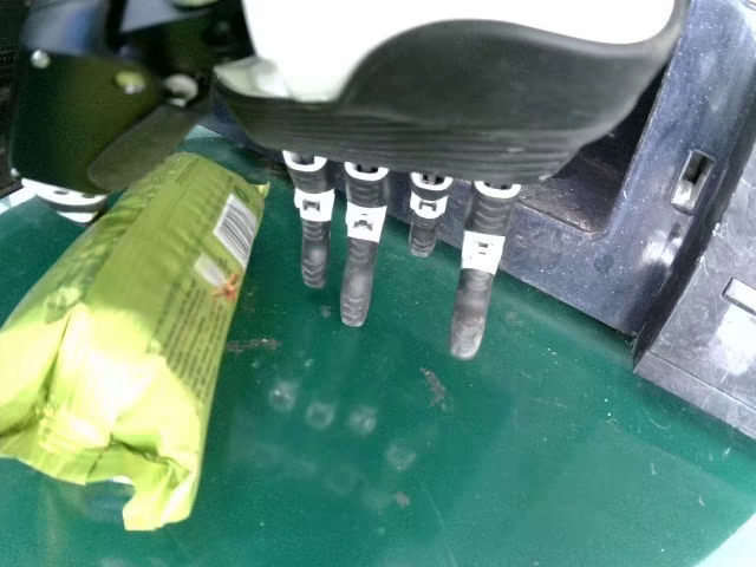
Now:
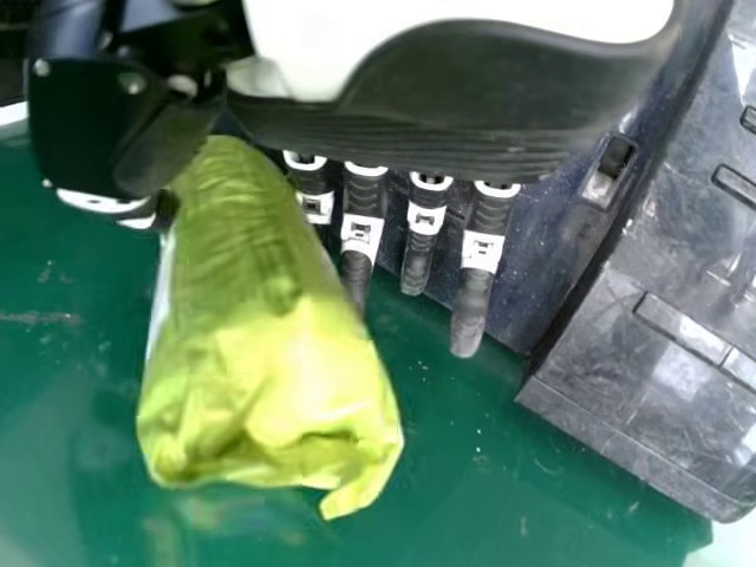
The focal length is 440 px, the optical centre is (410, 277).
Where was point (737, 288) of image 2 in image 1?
out of view
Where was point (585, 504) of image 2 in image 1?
[692, 451]
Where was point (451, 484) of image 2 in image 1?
[596, 441]
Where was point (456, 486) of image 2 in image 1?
[600, 442]
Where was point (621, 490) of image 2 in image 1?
[717, 438]
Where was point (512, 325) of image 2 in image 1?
[620, 311]
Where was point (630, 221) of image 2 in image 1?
[717, 224]
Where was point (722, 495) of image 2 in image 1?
out of view
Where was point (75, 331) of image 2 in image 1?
[278, 352]
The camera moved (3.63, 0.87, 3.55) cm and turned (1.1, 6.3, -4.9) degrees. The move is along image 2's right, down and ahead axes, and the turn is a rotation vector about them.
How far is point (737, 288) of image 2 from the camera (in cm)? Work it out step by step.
In image 1: out of view, so can't triangulate
Depth by eye ≈ 10.8 cm
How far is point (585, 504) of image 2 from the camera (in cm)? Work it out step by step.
In image 1: (692, 451)
Lens distortion: too large to triangulate
Depth by eye ≈ 13.7 cm
